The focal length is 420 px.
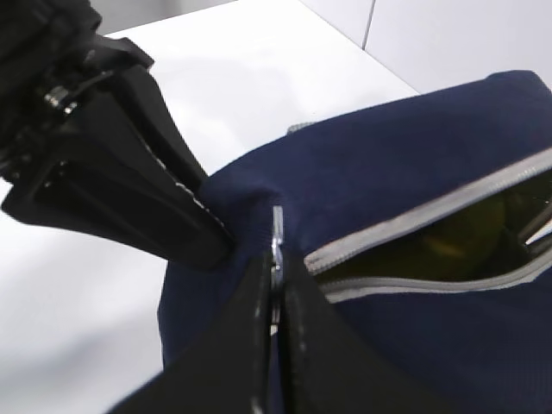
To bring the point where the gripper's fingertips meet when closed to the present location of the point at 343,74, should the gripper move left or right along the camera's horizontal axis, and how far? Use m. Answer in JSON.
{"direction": "right", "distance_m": 0.092}

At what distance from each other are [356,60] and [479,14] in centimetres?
17.9

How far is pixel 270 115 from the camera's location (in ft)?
1.740

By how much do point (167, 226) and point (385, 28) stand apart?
1.716 ft

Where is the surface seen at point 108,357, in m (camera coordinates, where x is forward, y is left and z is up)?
(0.319, 0.127, -0.124)

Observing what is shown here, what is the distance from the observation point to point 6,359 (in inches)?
12.24

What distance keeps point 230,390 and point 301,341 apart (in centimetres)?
1.9

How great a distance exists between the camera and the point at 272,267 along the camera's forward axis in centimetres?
10.5

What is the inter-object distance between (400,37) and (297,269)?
536 millimetres

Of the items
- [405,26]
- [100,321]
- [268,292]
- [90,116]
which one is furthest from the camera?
[405,26]

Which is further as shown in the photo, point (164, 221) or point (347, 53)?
point (347, 53)

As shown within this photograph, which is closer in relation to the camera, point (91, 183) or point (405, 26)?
point (91, 183)

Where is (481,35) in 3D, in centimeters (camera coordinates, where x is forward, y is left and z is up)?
(47.2, -22.5, 17.2)

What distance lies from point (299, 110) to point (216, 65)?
0.149 m

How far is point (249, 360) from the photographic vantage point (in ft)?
0.227

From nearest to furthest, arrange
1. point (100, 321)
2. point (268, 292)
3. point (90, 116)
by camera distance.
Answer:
point (268, 292) → point (90, 116) → point (100, 321)

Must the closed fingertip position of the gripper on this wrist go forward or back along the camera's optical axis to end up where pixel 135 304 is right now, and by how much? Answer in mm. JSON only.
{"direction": "forward", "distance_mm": 224}

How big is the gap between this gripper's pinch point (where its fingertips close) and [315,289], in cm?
2.8

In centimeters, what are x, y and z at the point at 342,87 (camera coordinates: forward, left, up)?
(56.7, -8.7, 13.9)

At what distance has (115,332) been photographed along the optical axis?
33.2 centimetres

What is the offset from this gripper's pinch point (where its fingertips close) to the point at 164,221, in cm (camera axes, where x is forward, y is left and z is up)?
(2.5, 3.8, 1.5)

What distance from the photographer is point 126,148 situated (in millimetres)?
142

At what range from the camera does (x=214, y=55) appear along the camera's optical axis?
611 millimetres

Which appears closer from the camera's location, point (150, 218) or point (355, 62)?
point (150, 218)

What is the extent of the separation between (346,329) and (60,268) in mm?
343

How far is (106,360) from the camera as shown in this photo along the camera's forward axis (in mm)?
318

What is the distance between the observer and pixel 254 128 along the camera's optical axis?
1.689 ft
